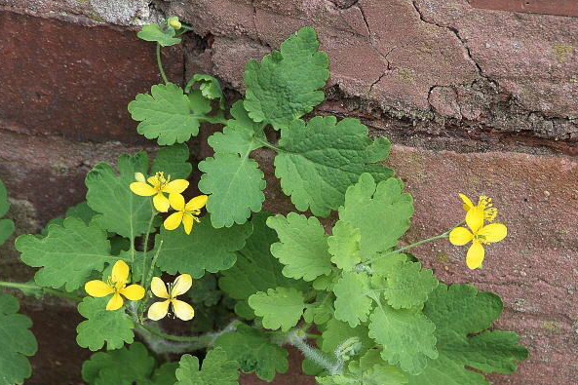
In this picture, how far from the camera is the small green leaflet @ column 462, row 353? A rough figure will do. I'd say 34 cm.
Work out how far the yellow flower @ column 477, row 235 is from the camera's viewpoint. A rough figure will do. 31 cm, roughly.
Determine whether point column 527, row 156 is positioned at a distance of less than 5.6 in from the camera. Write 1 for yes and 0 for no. 0
